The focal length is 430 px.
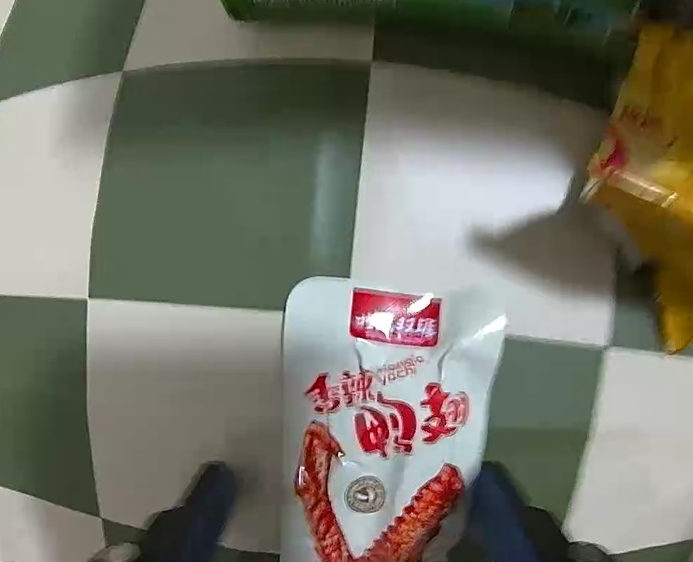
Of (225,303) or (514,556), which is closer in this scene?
(514,556)

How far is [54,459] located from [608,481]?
0.649ft

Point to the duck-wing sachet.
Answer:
(383,459)

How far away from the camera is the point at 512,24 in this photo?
0.325 feet

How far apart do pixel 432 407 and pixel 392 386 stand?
1.3cm

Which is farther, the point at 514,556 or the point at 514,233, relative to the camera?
the point at 514,233

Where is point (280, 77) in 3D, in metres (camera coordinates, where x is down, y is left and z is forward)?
(-0.059, 0.018, 0.111)

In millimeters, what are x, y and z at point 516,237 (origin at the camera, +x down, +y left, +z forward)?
(-13, -47, 112)

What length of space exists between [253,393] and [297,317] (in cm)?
2.5

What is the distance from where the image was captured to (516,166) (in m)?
0.111

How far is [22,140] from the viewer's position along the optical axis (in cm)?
11.4

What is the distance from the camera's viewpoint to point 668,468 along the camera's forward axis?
114mm

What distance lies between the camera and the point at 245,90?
112mm

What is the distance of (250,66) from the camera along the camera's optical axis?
11.1 cm

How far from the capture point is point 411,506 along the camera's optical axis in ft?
0.365

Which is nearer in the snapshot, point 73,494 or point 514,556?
point 514,556

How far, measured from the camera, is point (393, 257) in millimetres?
113

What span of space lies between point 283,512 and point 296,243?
79 mm
